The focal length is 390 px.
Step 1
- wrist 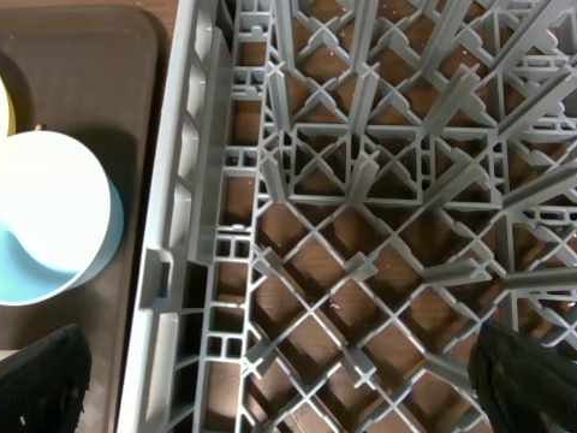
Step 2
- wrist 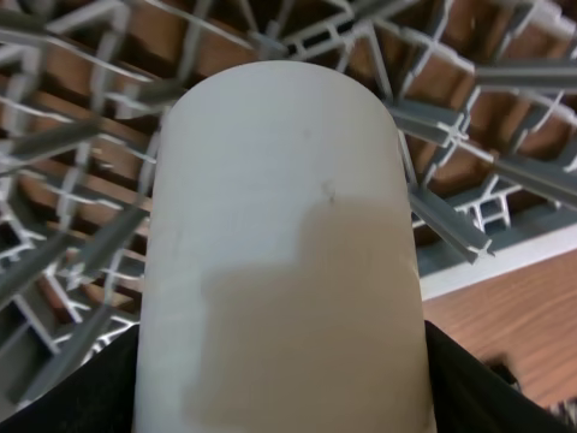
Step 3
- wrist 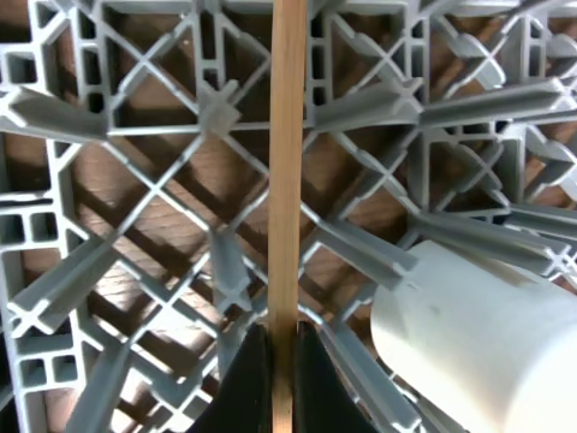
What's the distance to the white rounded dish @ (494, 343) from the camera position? 0.130 m.
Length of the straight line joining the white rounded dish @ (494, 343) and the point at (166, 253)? 0.146 m.
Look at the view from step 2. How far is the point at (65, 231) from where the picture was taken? 0.232 m.
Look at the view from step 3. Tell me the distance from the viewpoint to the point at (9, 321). 0.167 m.
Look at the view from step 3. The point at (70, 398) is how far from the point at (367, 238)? 0.170 m.
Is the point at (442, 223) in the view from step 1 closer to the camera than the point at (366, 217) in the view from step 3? No.
